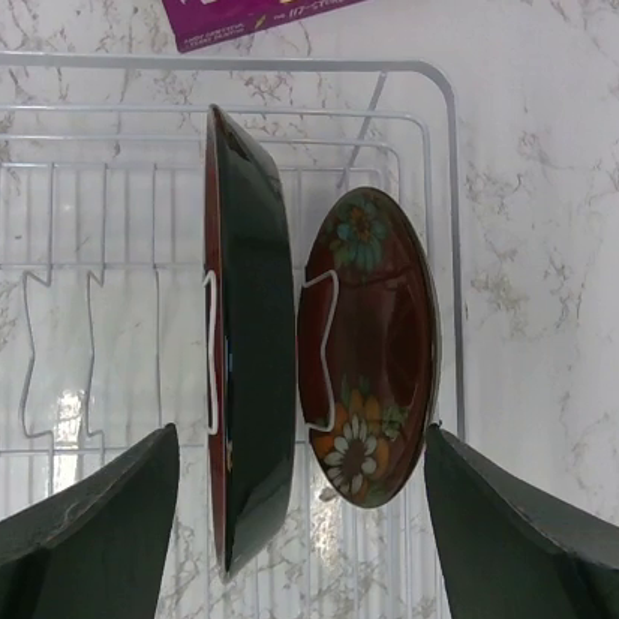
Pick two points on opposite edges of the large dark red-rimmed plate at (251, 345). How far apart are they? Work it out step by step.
True span ≈ 14.9 cm
Opposite edges: (246, 133), (256, 552)
Apparent span = √((256 - 246)² + (552 - 133)²) = 419 px
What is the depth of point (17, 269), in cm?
36.7
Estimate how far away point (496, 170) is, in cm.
39.8
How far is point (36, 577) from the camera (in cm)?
7.2
